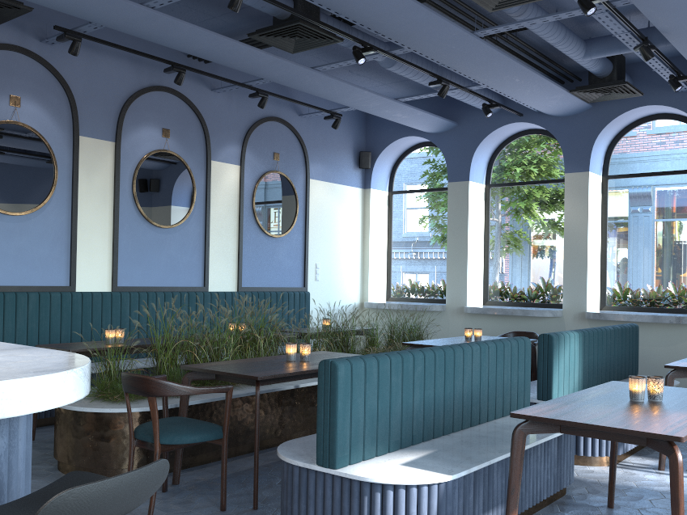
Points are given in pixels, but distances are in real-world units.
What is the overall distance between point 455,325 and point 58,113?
566cm

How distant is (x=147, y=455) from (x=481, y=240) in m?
6.45

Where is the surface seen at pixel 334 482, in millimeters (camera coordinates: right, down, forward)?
(-41, 1040, 3299)

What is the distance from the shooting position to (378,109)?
8715mm

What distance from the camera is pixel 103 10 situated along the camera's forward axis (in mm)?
5599

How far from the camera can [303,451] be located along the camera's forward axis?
3607 millimetres

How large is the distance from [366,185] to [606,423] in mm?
7991

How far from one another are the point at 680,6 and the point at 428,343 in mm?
3352

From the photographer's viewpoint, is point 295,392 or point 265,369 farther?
point 295,392

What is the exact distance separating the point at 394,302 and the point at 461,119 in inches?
107

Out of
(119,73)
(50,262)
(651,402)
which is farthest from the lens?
(119,73)

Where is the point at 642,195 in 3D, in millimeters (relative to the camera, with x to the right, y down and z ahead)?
(3624, -753, 8851)

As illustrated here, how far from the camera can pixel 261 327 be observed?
608 cm

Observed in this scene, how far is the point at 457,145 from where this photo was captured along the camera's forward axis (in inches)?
388

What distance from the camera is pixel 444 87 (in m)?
7.62

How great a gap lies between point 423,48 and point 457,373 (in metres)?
3.39

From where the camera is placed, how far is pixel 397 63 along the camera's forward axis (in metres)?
7.52

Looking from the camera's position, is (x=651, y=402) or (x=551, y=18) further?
(x=551, y=18)

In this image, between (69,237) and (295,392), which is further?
(69,237)

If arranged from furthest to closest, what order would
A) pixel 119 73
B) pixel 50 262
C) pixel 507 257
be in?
pixel 507 257
pixel 119 73
pixel 50 262

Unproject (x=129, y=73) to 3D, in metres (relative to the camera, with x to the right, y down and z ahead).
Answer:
(-2.23, -1.91, 7.44)

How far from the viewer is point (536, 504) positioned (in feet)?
13.6

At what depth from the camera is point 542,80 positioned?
7.60 m
